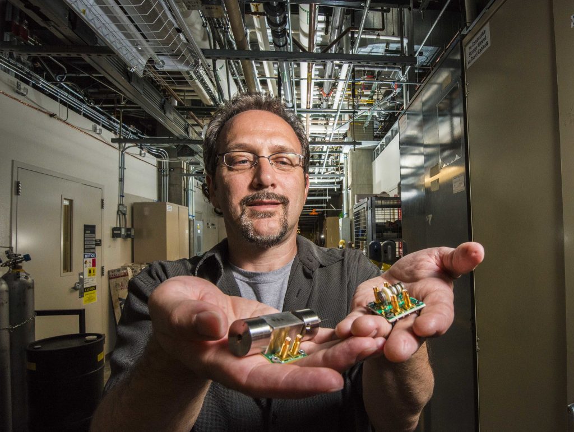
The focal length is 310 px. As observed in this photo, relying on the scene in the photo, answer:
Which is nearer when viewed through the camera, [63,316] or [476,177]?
[476,177]

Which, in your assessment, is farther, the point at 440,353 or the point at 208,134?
the point at 440,353

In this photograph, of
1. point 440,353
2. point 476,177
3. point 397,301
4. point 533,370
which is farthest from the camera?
point 440,353

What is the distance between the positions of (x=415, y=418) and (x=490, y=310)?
77 centimetres

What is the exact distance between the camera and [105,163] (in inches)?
186

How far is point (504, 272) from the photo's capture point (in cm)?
137

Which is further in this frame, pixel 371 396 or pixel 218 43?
pixel 218 43

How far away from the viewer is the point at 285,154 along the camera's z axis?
1366 millimetres

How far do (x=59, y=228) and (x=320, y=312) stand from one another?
3.86 m

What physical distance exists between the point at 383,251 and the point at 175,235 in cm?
403

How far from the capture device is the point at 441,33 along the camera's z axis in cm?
285

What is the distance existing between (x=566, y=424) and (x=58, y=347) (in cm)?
334

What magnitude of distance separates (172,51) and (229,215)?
174 cm

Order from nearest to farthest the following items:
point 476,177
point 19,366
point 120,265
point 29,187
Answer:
point 476,177
point 19,366
point 29,187
point 120,265

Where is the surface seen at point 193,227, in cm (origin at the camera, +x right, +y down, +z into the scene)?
(-211, 25, 705)

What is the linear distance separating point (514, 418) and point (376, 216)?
2.31m

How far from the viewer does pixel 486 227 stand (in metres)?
1.51

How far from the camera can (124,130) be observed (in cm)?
494

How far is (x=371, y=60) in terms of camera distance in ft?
8.49

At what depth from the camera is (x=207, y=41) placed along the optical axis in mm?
3059

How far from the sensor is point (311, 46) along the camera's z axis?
2.95m

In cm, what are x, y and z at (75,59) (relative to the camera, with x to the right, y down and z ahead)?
(-230, -170, 340)

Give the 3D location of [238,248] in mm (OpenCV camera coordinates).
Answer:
(-208, 139, 1342)
